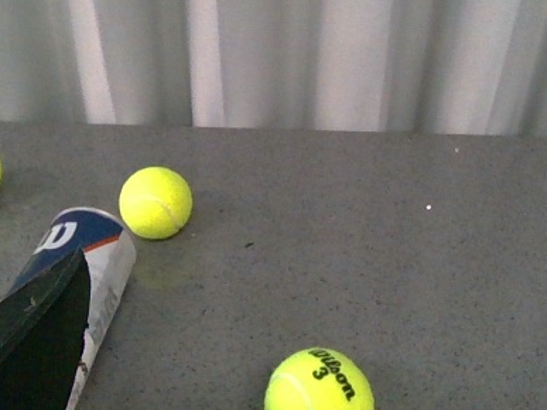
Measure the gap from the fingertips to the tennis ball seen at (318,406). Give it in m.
0.253 m.
